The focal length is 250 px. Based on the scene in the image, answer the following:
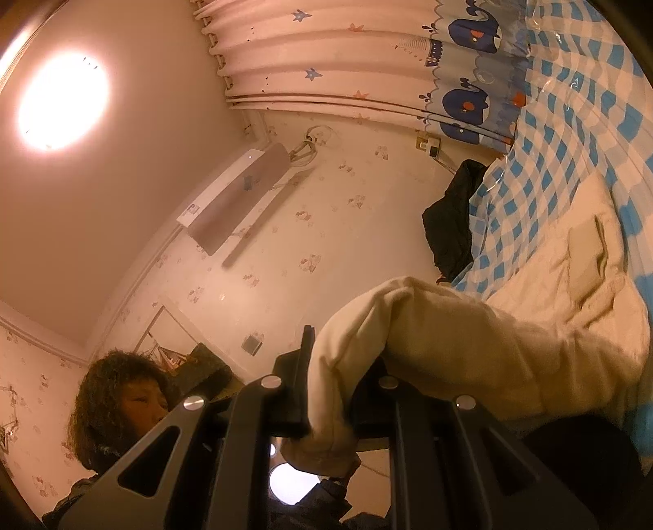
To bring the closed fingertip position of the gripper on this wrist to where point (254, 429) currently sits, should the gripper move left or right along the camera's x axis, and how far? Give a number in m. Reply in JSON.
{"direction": "left", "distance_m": 0.023}

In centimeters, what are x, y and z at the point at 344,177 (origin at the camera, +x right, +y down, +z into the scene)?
(10.0, -65.7, 162.2)

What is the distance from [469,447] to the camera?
0.165ft

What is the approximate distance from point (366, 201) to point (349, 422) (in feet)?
4.957

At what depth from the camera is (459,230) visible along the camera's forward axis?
3.363 feet

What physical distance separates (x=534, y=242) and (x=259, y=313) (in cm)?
118.1

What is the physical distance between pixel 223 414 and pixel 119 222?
189.6 cm

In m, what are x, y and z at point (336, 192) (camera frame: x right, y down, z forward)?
(0.042, -0.525, 1.561)

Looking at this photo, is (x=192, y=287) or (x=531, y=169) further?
(x=192, y=287)

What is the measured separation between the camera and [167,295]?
1.366m

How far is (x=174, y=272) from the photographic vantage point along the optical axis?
144.5 centimetres

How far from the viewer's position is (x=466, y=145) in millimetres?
1089

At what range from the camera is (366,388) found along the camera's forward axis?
0.278 ft

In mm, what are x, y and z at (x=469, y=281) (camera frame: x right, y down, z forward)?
(526, 24, 852)

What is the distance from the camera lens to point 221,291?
52.15 inches

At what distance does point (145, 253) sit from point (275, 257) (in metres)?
1.086

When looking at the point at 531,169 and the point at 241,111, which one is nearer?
the point at 531,169

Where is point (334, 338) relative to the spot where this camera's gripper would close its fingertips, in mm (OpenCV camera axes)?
(1, -13, -39)

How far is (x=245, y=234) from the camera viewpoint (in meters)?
1.492

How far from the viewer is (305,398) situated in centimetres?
8.2

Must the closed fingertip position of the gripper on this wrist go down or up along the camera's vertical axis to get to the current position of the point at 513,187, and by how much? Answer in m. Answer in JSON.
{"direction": "up", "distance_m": 0.345}

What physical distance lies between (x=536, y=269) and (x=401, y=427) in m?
0.325

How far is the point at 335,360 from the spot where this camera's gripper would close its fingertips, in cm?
4.6

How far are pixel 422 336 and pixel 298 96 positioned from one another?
1625mm

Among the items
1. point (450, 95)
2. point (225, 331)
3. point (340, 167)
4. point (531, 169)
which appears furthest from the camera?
point (340, 167)

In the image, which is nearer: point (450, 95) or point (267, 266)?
point (450, 95)

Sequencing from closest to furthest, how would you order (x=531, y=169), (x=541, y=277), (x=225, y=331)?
(x=541, y=277)
(x=531, y=169)
(x=225, y=331)
